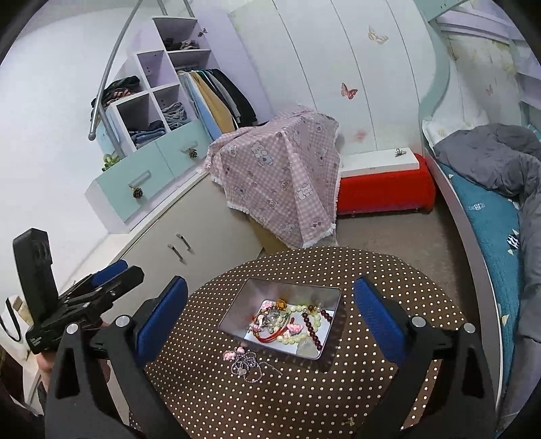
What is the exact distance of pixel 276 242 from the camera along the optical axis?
52.20 inches

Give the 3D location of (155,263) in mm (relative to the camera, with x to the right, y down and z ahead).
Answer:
(-480, 183, 774)

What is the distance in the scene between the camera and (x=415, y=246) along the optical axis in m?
1.033

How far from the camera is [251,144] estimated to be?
95.8cm

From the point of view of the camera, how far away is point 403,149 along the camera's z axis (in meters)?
1.219

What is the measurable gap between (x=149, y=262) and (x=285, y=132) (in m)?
0.808

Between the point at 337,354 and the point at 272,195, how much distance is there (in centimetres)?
91.3

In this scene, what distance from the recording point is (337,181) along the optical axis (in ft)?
4.252

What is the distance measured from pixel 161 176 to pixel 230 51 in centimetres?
111.7

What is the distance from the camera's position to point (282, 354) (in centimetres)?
19.8

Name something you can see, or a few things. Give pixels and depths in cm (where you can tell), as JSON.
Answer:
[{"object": "red cord bracelet", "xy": [271, 321]}, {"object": "silver metal tin", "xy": [291, 290], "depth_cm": 27.3}, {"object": "brown polka-dot cloth", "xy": [389, 270], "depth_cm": 28.0}]

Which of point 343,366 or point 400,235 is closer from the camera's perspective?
point 343,366

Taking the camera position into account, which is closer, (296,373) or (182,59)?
(296,373)

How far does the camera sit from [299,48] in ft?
3.574

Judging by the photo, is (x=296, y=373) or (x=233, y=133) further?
(x=233, y=133)

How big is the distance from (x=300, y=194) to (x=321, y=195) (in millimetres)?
181

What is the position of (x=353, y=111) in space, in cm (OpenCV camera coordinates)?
(60.1, -78.7, 127.0)

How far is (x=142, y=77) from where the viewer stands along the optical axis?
76.2 cm
